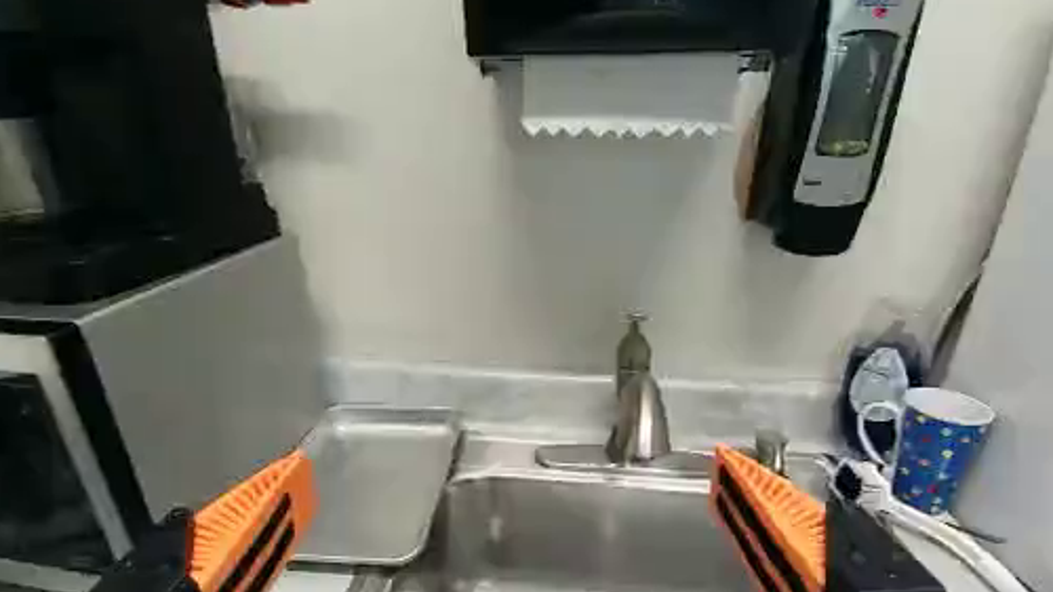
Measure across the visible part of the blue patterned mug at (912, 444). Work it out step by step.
Actual span ≈ 13.5 cm
Edge pixels: (892, 486), (940, 387)
Span in the image = √((940 − 892)² + (486 − 387)²) = 110 px
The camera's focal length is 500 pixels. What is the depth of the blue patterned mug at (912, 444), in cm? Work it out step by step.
Depth = focal length × actual span ÷ span in the image = 500 × 13.5 ÷ 110 = 61.4 cm
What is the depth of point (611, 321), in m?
0.754
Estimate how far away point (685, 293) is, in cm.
72.2
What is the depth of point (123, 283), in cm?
45.4
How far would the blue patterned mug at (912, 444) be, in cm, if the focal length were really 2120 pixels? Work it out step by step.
Depth = focal length × actual span ÷ span in the image = 2120 × 13.5 ÷ 110 = 260.2 cm
